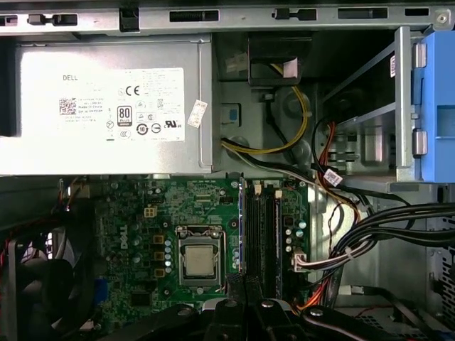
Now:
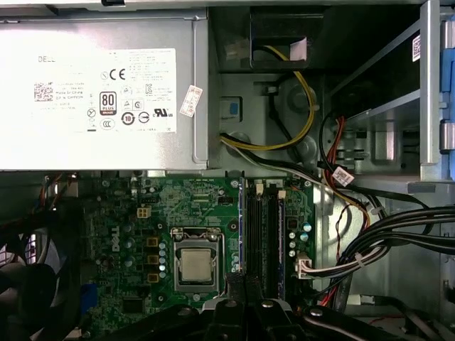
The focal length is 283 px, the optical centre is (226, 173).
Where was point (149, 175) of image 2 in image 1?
[155, 177]
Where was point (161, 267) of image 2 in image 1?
[166, 263]
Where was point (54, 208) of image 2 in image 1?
[68, 209]
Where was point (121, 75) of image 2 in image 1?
[136, 91]
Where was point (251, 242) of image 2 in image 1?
[250, 239]
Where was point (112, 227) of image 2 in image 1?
[121, 226]
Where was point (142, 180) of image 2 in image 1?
[148, 181]
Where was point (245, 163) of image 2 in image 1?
[244, 165]
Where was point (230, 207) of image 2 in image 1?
[231, 206]
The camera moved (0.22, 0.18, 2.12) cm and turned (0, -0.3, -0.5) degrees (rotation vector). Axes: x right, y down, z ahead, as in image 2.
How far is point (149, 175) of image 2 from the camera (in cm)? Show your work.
Match in image 1: (155, 177)
Lens distortion: small
With the camera's turn undone = (155, 177) rotated by (0, 0.3, 0.5) degrees = (157, 176)
Parallax in x = 157 − 149 = 8 px, too small to triangulate
Depth ≈ 28.8 cm
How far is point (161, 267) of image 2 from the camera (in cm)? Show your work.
Match in image 1: (166, 263)
Lens distortion: small
With the camera's turn undone = (166, 263) rotated by (0, 0.3, 0.5) degrees = (167, 262)
Parallax in x = 167 − 161 = 6 px, too small to triangulate
Depth ≈ 27.9 cm
